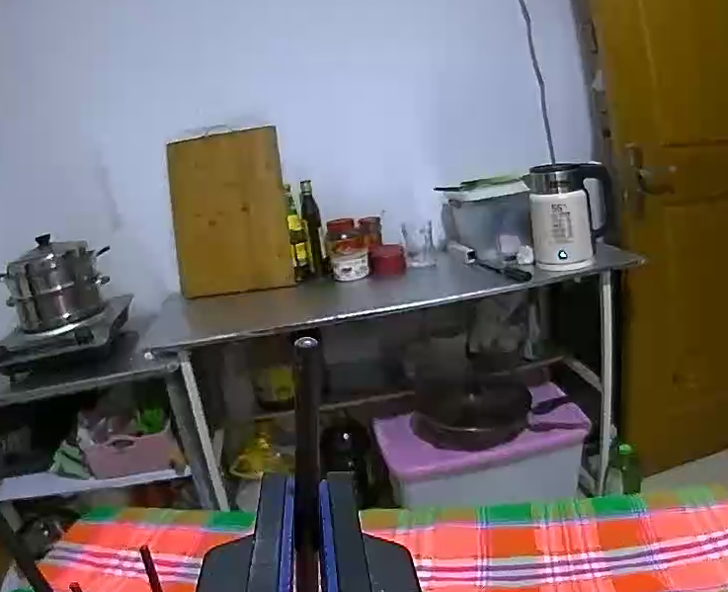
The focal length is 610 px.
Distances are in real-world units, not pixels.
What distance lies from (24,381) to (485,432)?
1112 millimetres

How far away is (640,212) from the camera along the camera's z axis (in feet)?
4.809

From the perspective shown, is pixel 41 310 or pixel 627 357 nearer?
pixel 41 310

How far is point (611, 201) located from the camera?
1376 mm

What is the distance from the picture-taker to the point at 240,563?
88 millimetres

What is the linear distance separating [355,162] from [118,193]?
2.227 ft

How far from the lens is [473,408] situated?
4.971 feet

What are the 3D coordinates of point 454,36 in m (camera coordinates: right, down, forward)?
(0.278, -0.759, 1.656)

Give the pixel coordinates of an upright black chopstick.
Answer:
(306, 408)

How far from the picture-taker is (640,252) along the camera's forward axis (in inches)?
58.52

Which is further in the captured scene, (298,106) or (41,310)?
(298,106)

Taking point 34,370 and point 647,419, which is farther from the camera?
point 647,419

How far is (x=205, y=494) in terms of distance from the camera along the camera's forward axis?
4.479 ft

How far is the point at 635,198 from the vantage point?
1.454 metres

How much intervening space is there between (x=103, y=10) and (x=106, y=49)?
0.125 meters

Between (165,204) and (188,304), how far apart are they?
0.306m

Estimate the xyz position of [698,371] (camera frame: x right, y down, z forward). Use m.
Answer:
(1.006, 0.204, 1.611)

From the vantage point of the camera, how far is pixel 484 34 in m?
1.665
